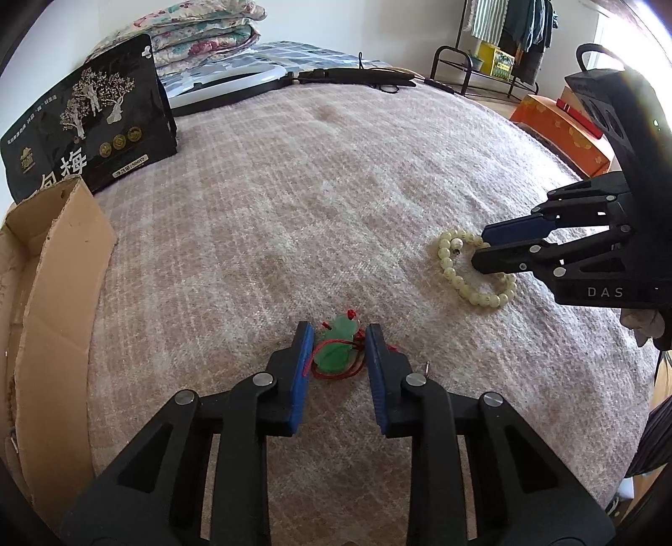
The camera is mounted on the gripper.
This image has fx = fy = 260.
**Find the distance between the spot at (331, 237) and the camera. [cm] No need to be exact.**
16 centimetres

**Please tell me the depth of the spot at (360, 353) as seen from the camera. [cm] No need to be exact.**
12 centimetres

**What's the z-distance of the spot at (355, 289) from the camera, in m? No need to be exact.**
0.14 metres

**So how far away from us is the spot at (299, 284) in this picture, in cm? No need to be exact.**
14 centimetres

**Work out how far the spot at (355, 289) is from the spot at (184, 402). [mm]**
101 millimetres

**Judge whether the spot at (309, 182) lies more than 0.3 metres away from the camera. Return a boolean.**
false

